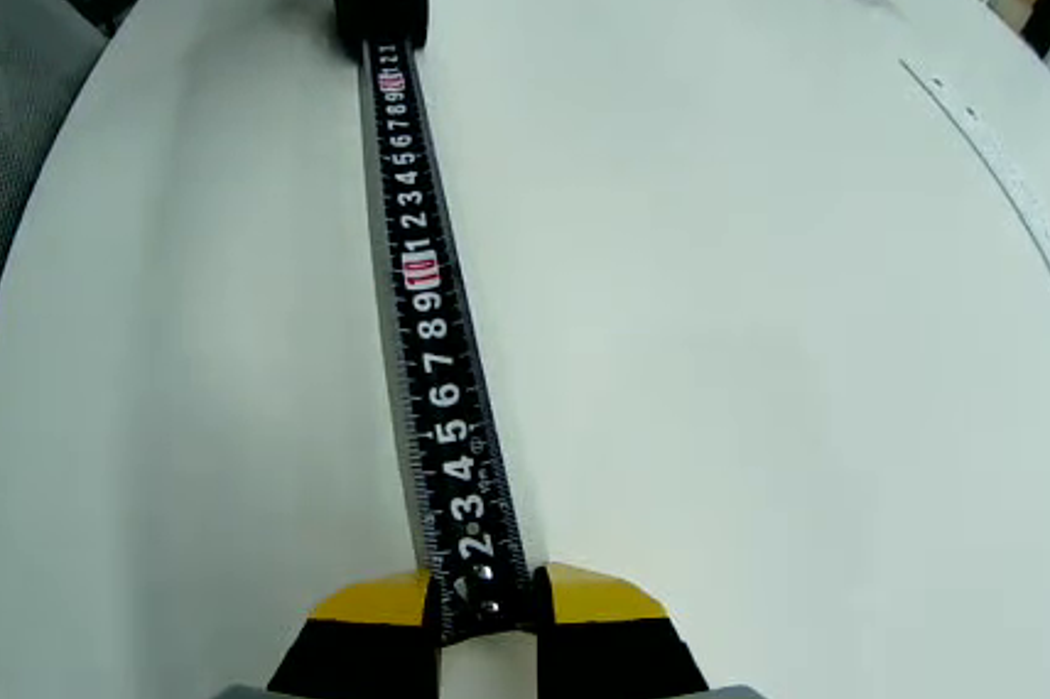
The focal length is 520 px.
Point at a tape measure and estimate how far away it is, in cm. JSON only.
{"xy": [450, 459], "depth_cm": 12.7}
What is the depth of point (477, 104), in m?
0.207
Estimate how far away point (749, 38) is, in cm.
24.0
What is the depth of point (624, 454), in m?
0.139
